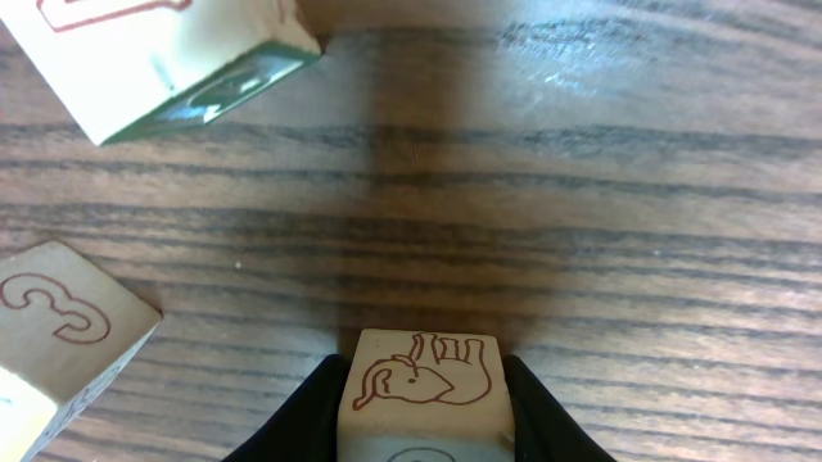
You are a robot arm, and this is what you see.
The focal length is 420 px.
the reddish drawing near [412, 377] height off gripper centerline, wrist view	up by 1.2cm
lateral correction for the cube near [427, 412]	right by 0.4cm
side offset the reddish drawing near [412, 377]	right by 0.1cm
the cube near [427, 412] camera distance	7.1cm
